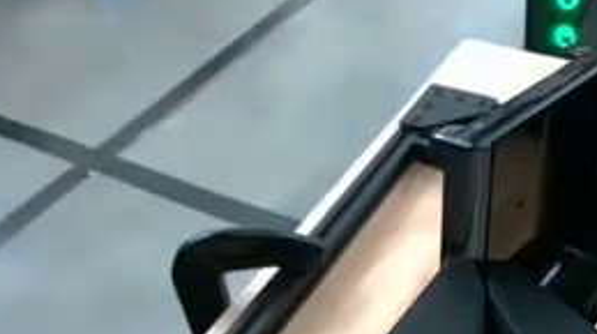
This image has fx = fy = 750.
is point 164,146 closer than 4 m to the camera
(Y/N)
Y.
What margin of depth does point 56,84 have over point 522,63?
Roughly 1.86 m farther from the camera.
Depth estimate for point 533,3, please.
Estimated at 2.01 m.
